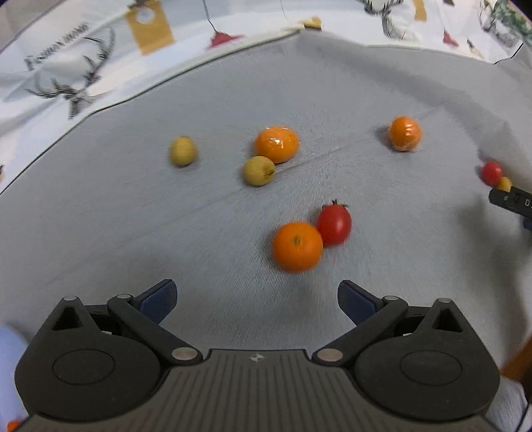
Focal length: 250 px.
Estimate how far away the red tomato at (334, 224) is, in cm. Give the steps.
Actual size: about 3.1 cm
Edges: (326, 205), (342, 242)
Size in the image = sqrt((342 - 326)^2 + (242 - 205)^2) = 40 px
Depth = focal length * actual size / size in the image = 250 * 3.1 / 40 = 19.4 cm
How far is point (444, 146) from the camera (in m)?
0.224
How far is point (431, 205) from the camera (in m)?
0.199
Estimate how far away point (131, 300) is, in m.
0.094
